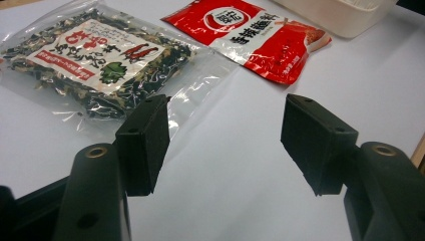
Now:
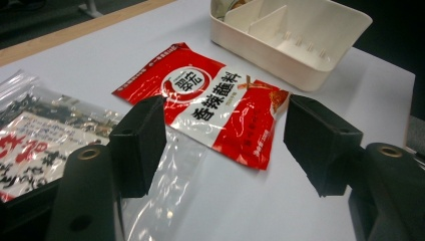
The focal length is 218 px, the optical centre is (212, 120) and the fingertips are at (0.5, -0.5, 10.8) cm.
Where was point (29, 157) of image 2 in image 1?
[93, 45]
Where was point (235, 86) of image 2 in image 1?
[272, 23]
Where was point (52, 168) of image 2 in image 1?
[110, 54]
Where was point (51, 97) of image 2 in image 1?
[112, 13]
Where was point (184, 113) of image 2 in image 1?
[222, 39]
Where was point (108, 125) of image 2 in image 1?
[156, 35]
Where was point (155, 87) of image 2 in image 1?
[199, 18]
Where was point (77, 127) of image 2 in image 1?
[131, 33]
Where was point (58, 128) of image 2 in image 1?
[116, 31]
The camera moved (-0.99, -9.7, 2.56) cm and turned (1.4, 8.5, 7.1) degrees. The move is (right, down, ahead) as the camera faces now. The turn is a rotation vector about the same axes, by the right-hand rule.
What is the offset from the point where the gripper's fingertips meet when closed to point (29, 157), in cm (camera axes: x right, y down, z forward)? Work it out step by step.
Same point in image 1: (93, 45)
Lens distortion: small
With the camera's turn undone = (93, 45) rotated by (-1.4, -8.5, -7.1) degrees = (39, 62)
Disparity in y = 62 - 157 = -95 px
Pixels from centre = 62 - 120 = -58 px
Depth = (focal length * move down - pixels from centre * move ahead) / disparity = (218 * (-9.7) - (-58) * 2.56) / (-95) = (-2114.6 - (-148.48)) / (-95) = -1966.12 / (-95) = 20.7 cm
Right of the camera: about -17.6 cm
Down from the camera: about 3.5 cm
Offset = (right, down, depth) - fingertips = (-17.6, 3.5, 20.7) - (0.5, -0.5, 10.8) = (-18.1, 4.0, 9.9) cm
Is that point where the fingertips would close? no
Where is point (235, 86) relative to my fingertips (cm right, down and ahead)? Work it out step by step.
Same point in image 1: (272, 23)
Lens distortion: small
With the camera's turn undone = (272, 23) rotated by (-1.4, -8.5, -7.1) degrees = (226, 27)
Disparity in y = 27 - 86 = -59 px
Pixels from centre = 27 - 120 = -93 px
Depth = (focal length * move down - pixels from centre * move ahead) / disparity = (218 * (-9.7) - (-93) * 2.56) / (-59) = (-2114.6 - (-238.08)) / (-59) = -1876.52 / (-59) = 31.8 cm
Right of the camera = (x - centre x) * depth / focal length = (235 - 212) * 31.8 / 218 = 3.4 cm
Down from the camera = (y - centre y) * depth / focal length = (86 - 120) * 31.8 / 218 = -5.0 cm
Offset = (right, down, depth) - fingertips = (3.4, -5.0, 31.8) - (0.5, -0.5, 10.8) = (2.9, -4.5, 21.0) cm
Is that point where the fingertips would close? no
